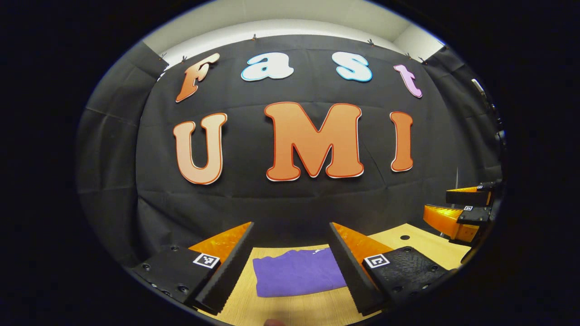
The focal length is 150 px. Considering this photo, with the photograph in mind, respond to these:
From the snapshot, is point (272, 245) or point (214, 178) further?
point (272, 245)

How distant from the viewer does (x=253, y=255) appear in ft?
1.875

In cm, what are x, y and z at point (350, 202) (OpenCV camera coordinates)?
(26.1, 17.6, 56.5)

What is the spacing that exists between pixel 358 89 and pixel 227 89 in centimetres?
59.3

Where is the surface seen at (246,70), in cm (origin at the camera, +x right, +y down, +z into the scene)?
(-21.2, -52.9, 53.6)

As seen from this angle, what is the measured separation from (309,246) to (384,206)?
0.441m

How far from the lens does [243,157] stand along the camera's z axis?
0.531 meters

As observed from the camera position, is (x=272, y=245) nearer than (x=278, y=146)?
No

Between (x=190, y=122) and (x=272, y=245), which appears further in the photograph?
(x=272, y=245)

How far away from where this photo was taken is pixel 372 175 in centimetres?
54.1

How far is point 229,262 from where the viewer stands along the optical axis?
6.9cm

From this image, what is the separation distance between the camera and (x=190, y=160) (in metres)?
0.536

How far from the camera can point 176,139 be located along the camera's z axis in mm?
524

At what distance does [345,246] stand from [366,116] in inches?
23.26

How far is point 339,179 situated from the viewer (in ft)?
1.775

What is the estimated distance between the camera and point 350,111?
507 mm

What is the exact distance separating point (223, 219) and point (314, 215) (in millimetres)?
413

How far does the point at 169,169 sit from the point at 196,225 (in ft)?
1.135

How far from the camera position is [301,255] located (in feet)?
1.819

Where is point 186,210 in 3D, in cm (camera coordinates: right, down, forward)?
(-50.7, 25.0, 55.0)

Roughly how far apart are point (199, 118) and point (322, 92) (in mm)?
551
